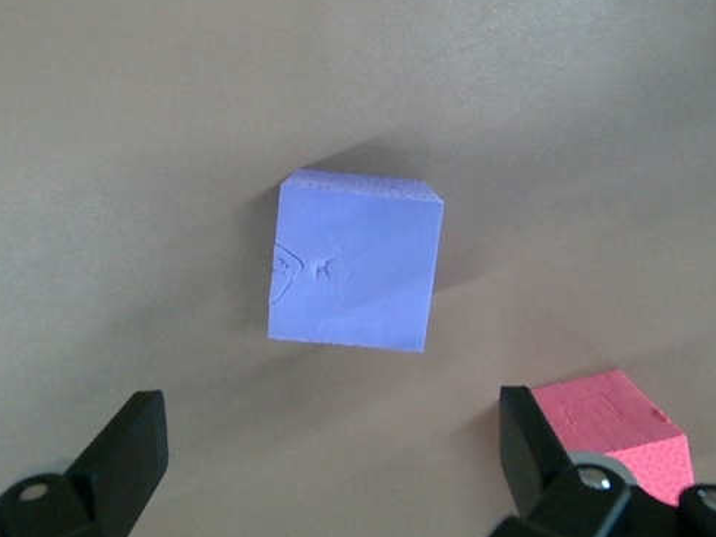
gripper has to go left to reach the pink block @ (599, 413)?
nope

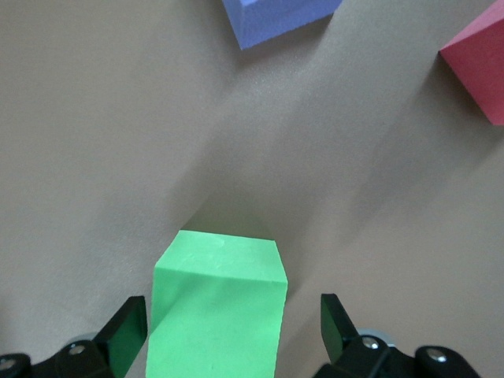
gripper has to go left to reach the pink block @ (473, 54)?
nope

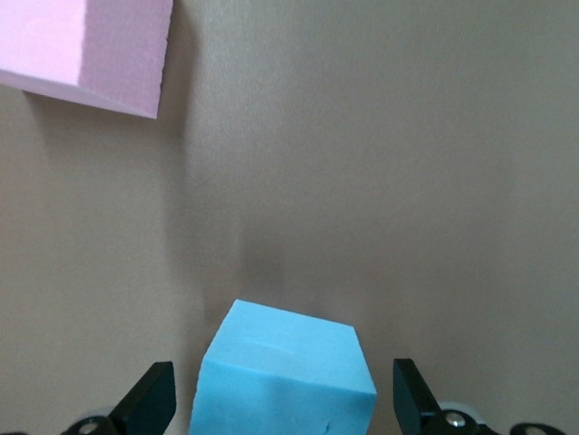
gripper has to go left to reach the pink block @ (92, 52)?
yep

